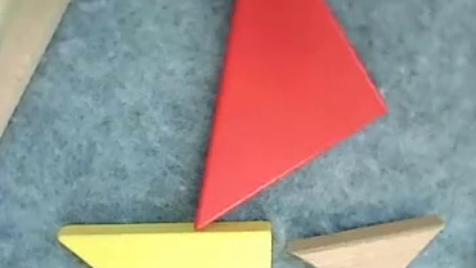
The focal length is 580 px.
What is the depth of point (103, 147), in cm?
18.3
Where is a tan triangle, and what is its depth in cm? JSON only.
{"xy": [367, 257], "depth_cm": 18.5}
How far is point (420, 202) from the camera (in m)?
0.188
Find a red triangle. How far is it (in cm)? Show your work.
Position in the image: (299, 92)
Edges: (225, 61), (375, 88)
Size in the image = √((375 - 225)² + (88 - 61)²) = 152 px
Physical size ≈ 4.3 cm
Depth = focal length × physical size / size in the image = 580 × 4.3 / 152 = 16.4 cm
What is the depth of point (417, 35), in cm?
16.9
